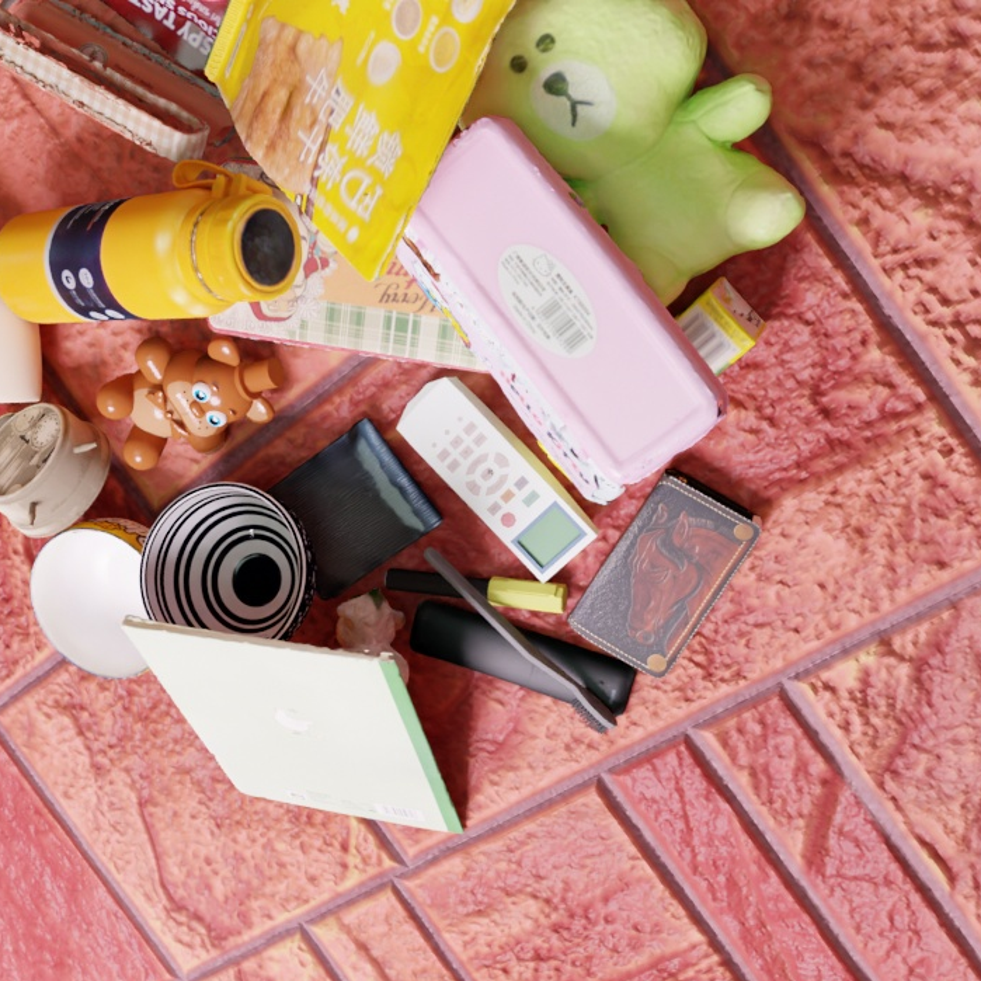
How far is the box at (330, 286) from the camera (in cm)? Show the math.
Edge pixels: (209, 322), (480, 364)
Actual span ≈ 17.1 cm
Apparent span = √((480 − 209)² + (364 − 322)²) = 274 px
Focal length ≈ 1290 px
Depth = focal length × actual span / apparent span = 1290 × 17.1 / 274 = 80.5 cm
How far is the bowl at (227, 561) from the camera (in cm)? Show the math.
Edge pixels: (139, 569), (314, 569)
Actual span ≈ 11.8 cm
Apparent span = 314 − 139 = 175 px
Depth = focal length × actual span / apparent span = 1290 × 11.8 / 175 = 87.0 cm
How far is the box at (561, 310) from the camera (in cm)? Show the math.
Edge pixels: (441, 158), (671, 461)
Actual span ≈ 20.3 cm
Apparent span = √((671 − 441)² + (461 − 158)²) = 380 px
Depth = focal length × actual span / apparent span = 1290 × 20.3 / 380 = 68.9 cm
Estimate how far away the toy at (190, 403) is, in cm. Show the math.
Edge pixels: (96, 405), (272, 406)
Actual span ≈ 11.9 cm
Apparent span = √((272 − 96)² + (406 − 405)²) = 176 px
Depth = focal length × actual span / apparent span = 1290 × 11.9 / 176 = 87.2 cm
